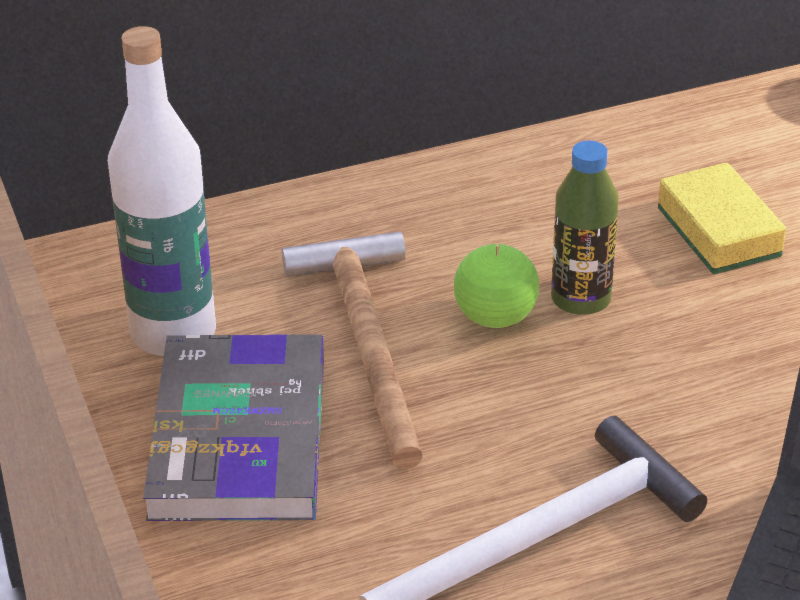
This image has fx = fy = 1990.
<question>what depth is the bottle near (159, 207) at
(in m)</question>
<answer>The distance between the lens and the bottle near (159, 207) is 1.63 metres.</answer>
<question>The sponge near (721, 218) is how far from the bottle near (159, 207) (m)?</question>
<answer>As the crow flies, the bottle near (159, 207) to the sponge near (721, 218) is 0.53 metres.</answer>
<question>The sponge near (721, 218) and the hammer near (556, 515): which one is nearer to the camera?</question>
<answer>Comparing the sponge near (721, 218) and the hammer near (556, 515), the smaller distance from the camera belongs to the hammer.</answer>
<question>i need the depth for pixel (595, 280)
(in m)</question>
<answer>The camera sees pixel (595, 280) at a depth of 1.74 metres.</answer>
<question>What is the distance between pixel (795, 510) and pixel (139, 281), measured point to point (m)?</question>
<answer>A straight line from pixel (795, 510) to pixel (139, 281) would be 0.57 metres long.</answer>
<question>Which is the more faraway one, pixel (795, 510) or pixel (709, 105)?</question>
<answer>In this photo, of pixel (795, 510) and pixel (709, 105), the more distant one is pixel (709, 105).</answer>
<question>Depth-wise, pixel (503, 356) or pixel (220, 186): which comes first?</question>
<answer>Of pixel (503, 356) and pixel (220, 186), the camera is closer to pixel (503, 356).</answer>
